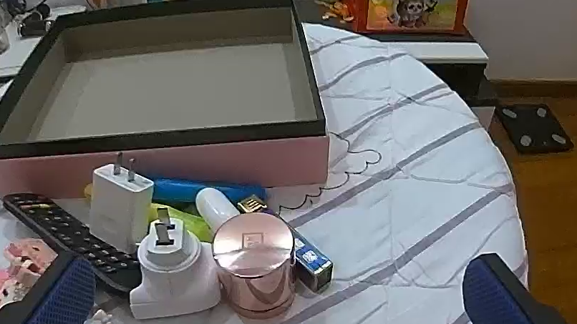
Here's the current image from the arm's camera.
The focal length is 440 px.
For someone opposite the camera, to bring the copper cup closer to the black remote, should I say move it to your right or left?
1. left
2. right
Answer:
2
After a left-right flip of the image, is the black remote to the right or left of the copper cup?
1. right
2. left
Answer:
1
